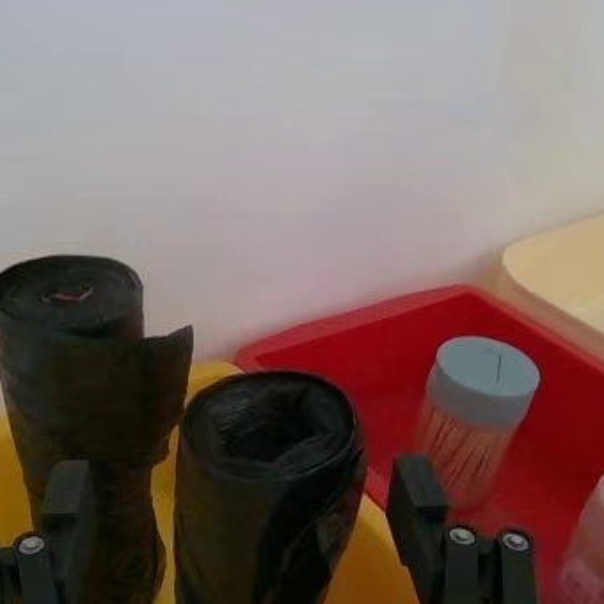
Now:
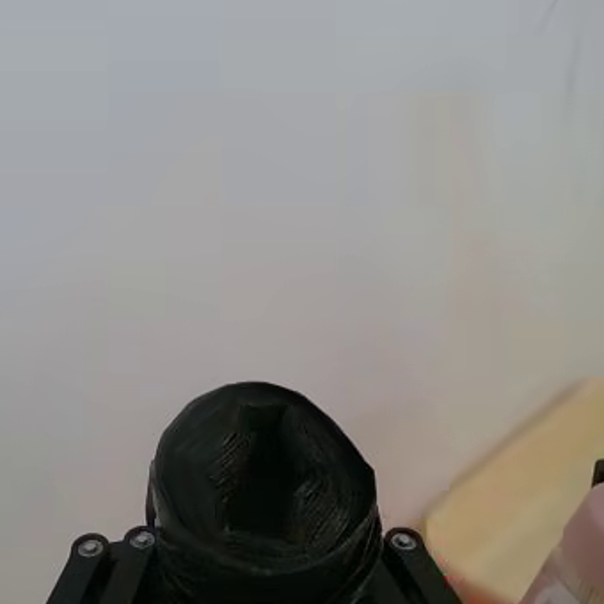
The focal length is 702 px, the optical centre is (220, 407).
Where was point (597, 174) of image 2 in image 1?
out of view
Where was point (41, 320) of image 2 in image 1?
out of view
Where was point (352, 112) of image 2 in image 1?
out of view
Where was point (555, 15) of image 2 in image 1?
out of view
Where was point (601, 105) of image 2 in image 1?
out of view
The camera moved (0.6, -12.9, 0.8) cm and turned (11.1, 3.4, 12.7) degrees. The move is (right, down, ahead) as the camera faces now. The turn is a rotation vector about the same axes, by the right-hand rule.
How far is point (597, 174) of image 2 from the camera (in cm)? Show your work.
In image 1: out of view, so can't triangulate
Depth by eye ≈ 55.5 cm
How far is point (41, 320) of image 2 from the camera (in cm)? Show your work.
In image 1: out of view, so can't triangulate
Depth by eye ≈ 24.3 cm
